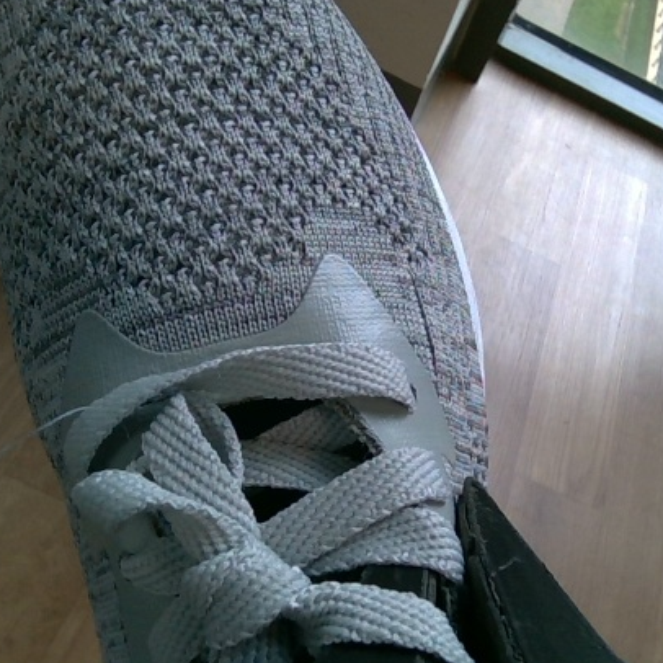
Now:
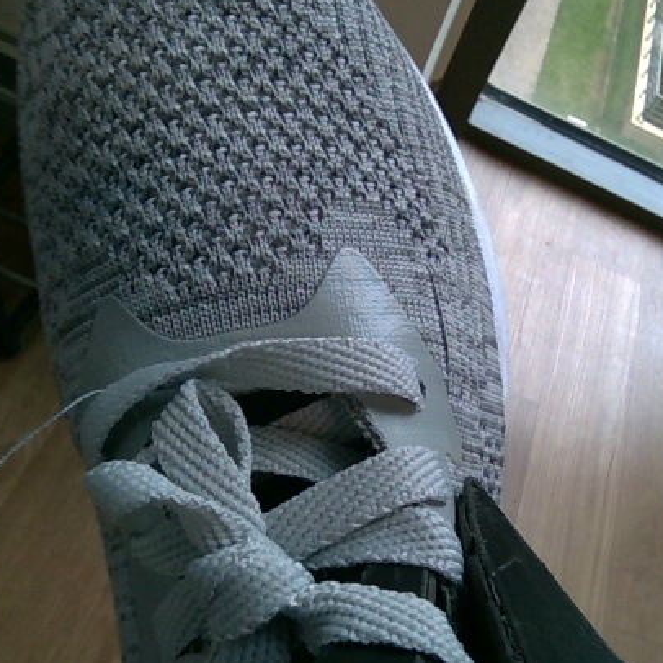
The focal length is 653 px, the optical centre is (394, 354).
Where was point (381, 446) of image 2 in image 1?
moved
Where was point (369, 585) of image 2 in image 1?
on the gripper
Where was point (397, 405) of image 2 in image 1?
moved
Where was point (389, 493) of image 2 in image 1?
moved
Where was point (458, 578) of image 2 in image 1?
on the gripper
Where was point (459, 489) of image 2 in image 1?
on the gripper
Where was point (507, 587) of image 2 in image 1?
on the gripper
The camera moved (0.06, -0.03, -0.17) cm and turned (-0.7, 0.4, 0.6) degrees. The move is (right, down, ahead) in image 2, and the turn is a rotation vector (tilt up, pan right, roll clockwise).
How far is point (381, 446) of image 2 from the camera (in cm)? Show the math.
In image 1: it moved, so can't triangulate
Depth by eye ≈ 8.1 cm
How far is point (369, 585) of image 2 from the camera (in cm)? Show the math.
In image 1: it moves with the camera, so can't triangulate
Depth by eye ≈ 6.7 cm
